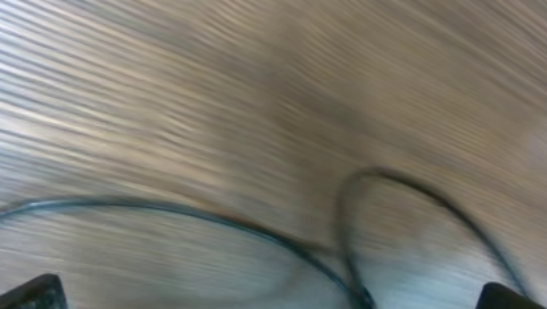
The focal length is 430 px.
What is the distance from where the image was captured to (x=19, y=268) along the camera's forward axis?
149 mm

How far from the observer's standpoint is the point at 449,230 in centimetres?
21.7

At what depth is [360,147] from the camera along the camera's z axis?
0.187m

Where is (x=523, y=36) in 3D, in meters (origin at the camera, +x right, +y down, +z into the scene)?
(0.122, -0.057, 0.206)

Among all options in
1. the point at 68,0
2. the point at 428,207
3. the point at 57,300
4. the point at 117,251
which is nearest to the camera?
the point at 57,300

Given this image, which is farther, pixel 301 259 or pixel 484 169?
pixel 484 169

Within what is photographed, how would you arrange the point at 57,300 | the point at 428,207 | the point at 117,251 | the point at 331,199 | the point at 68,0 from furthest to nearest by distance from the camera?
1. the point at 428,207
2. the point at 331,199
3. the point at 117,251
4. the point at 68,0
5. the point at 57,300

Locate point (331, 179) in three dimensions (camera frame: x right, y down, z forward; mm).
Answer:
(25, 11, 186)

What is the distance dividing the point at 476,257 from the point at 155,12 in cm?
20.0

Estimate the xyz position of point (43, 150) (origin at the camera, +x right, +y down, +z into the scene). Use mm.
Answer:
(-77, -1, 143)

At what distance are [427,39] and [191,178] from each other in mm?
117

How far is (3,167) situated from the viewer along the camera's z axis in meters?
0.140

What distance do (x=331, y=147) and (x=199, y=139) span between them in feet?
0.185

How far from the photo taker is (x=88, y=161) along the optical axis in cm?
14.9

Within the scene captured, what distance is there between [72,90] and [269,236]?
0.308 ft

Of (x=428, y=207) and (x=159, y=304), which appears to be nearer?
(x=159, y=304)

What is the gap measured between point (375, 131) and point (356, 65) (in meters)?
0.031

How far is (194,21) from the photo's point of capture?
15.1cm

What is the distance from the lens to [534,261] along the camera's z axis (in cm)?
24.7

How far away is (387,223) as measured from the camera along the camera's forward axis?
0.202 m

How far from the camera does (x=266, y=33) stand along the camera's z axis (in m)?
0.161

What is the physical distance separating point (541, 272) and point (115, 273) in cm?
23.7

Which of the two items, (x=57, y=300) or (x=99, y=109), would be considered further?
(x=99, y=109)
